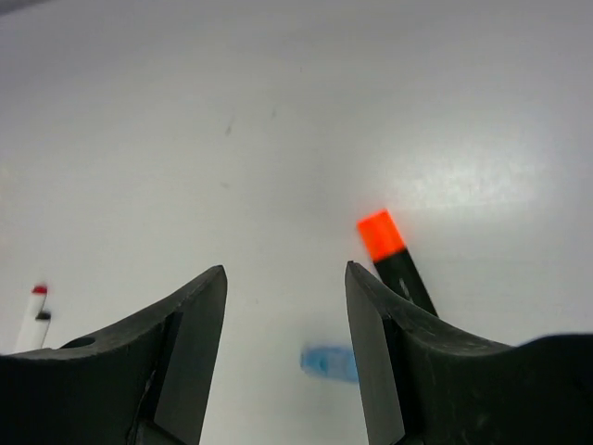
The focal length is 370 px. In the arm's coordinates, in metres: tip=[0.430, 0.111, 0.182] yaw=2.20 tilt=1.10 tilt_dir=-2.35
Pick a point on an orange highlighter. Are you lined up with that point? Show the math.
Orange highlighter: at (384, 241)
Going straight down, the gripper lands at: (352, 285)
Error right in the picture ~ 0.027 m
Error up in the picture ~ 0.032 m
Picture right, in the arm's axes = (cos(yaw), sin(yaw)) = (cos(2.20), sin(2.20)) = (-0.589, 0.808)
Picture up, in the arm's axes = (-sin(yaw), cos(yaw)) = (-0.808, -0.589)
Move = error right * picture right + error up * picture up = 0.027 * (-0.589, 0.808) + 0.032 * (-0.808, -0.589) = (-0.042, 0.003) m
New position = tip + move = (0.430, 0.111) + (-0.042, 0.003) = (0.388, 0.114) m
Length of the move = sqrt((-0.042)**2 + 0.003**2) = 0.042 m
Lined up (within 0.02 m)? 0.042 >= 0.02, so no
